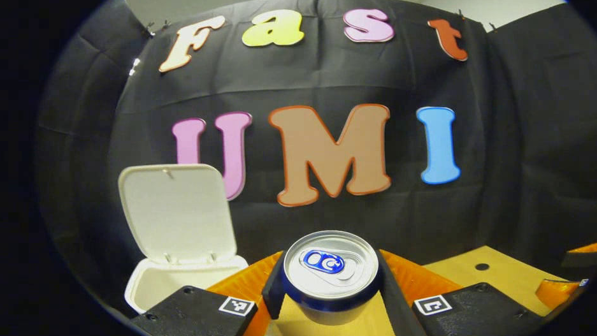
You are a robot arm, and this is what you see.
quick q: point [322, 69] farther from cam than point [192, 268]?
yes
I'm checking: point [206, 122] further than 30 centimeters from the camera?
yes
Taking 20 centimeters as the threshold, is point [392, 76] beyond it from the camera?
yes
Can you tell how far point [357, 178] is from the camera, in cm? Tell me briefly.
The distance between the lens and point [357, 178] is 53.6 centimeters.
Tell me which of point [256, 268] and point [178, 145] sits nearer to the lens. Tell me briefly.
Looking at point [256, 268] and point [178, 145], what sits nearer the lens is point [256, 268].
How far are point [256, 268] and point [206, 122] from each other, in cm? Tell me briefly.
The distance from point [256, 268] to point [206, 122] is 58.7 centimeters.
